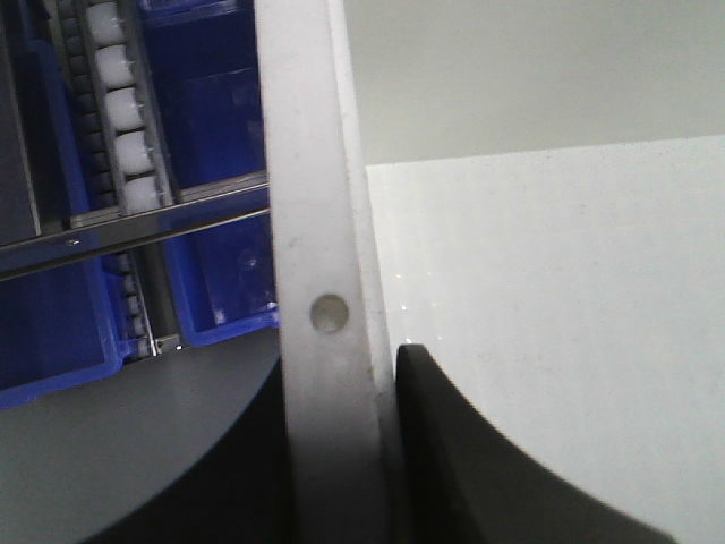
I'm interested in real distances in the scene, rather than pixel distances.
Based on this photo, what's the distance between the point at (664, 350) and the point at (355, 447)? 29.3 cm.
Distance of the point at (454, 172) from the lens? 33.5 cm.
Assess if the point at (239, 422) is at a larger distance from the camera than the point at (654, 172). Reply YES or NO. NO.
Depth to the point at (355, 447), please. 8.5 cm.
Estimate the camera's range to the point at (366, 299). 8.9 cm.
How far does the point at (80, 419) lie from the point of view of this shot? 103.8 cm.
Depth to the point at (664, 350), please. 31.6 cm.
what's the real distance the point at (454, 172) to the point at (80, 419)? 96.3 cm.
